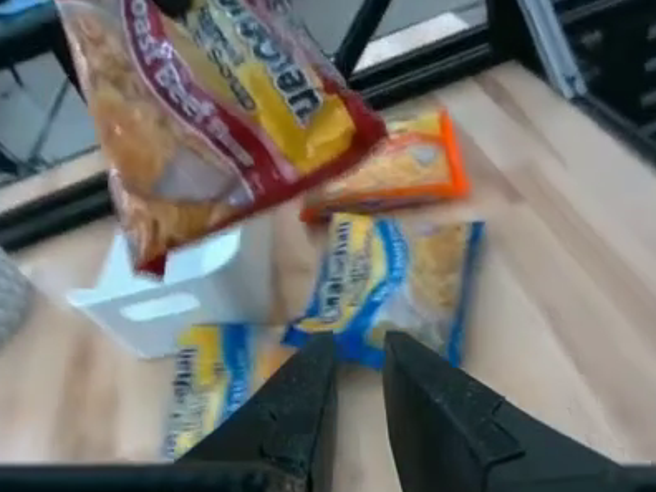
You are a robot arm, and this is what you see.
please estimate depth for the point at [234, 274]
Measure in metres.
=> approx. 0.377 metres
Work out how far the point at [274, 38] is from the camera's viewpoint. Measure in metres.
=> approx. 0.203 metres
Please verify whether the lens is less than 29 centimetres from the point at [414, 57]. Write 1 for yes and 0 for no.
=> 0
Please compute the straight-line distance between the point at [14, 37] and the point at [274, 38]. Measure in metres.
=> approx. 0.833 metres
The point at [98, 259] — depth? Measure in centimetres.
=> approx. 55.3 centimetres
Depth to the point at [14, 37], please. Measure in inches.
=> approx. 32.9 inches
